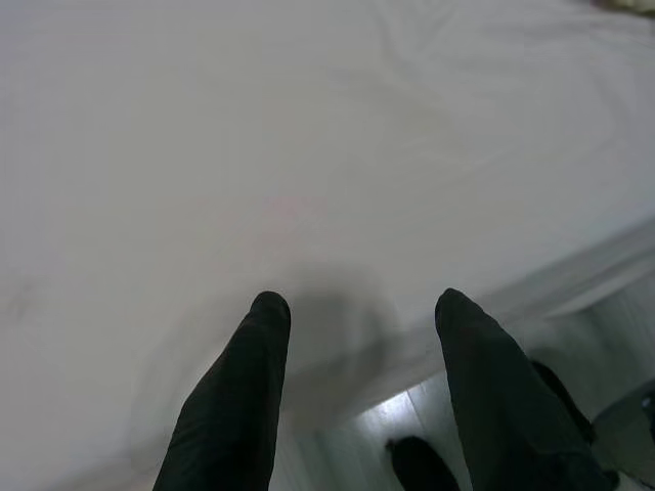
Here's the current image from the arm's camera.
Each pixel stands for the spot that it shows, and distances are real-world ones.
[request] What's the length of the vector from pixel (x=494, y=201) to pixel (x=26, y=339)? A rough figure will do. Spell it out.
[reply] Thirty centimetres
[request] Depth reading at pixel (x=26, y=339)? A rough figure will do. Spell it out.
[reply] Twenty-six centimetres
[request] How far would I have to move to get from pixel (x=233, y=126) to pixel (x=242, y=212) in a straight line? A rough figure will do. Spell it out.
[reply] Six centimetres
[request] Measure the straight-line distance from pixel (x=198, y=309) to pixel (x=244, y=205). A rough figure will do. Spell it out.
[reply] Seven centimetres
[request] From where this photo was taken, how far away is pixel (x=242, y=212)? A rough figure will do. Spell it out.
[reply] Twenty-seven centimetres
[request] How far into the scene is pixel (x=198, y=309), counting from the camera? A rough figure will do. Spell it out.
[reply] Twenty-six centimetres
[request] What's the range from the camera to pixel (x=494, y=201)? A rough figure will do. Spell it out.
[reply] Twenty-six centimetres
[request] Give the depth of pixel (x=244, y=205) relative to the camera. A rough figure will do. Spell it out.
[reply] Twenty-seven centimetres
